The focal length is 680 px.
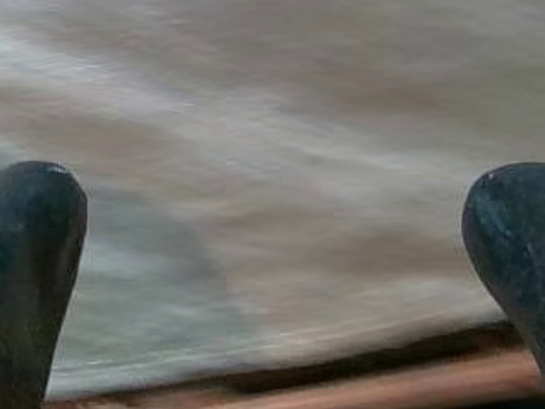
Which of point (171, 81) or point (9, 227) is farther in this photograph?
point (171, 81)

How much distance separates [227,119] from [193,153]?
1.9cm

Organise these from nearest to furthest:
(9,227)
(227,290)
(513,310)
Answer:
(9,227)
(513,310)
(227,290)

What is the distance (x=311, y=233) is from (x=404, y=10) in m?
0.098

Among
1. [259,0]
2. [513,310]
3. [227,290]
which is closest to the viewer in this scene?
[513,310]

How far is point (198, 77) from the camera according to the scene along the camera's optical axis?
249 mm

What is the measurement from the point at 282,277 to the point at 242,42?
105mm

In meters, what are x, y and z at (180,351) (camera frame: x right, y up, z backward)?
(-0.042, -0.065, -0.311)

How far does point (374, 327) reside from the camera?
0.318 metres

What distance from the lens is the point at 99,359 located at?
30.8 cm

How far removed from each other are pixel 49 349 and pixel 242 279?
208 millimetres

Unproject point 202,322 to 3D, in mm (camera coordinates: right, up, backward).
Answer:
(-31, -51, -304)

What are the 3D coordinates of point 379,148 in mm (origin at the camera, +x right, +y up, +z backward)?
(42, 23, -272)

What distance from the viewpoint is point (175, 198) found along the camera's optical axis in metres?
0.272

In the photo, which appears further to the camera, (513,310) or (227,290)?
(227,290)

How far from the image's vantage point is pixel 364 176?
277 millimetres

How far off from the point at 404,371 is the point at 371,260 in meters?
0.071

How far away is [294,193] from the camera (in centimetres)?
27.6

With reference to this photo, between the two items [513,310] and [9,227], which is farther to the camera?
[513,310]

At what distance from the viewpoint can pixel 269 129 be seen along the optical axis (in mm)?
262

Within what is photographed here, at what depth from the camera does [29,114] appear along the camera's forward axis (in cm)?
25.3

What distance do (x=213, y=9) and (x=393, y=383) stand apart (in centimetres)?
19.8

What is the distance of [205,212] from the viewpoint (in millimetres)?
277
